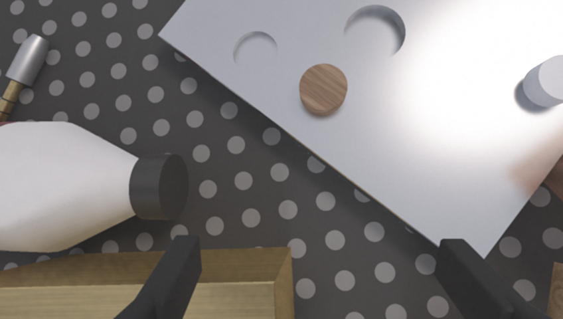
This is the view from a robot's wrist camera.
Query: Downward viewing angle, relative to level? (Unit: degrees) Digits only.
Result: 81
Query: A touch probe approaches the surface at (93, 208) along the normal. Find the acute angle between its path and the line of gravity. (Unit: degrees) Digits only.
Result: 42
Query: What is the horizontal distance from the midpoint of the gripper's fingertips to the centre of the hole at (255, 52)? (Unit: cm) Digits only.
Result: 10
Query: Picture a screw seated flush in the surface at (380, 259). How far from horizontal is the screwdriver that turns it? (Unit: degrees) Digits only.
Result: 90
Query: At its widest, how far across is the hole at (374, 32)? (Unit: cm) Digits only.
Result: 3
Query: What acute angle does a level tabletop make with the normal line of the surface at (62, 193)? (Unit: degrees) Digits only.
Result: 63
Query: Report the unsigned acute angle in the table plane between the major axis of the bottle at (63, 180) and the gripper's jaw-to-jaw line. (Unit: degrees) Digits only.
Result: 0
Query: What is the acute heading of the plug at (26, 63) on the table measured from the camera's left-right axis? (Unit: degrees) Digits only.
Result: 66
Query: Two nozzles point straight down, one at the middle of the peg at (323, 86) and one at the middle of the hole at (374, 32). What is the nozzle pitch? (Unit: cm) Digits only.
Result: 4
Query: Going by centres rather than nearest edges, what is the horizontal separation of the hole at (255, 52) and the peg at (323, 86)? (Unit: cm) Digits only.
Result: 4
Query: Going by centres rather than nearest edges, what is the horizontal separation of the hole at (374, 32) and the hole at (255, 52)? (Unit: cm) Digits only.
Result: 6
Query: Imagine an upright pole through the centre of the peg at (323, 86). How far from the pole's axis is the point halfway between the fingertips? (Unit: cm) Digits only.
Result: 7
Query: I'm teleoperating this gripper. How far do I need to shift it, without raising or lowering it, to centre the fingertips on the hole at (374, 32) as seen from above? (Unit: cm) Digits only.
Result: 10
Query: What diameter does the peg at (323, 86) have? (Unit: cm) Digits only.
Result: 2
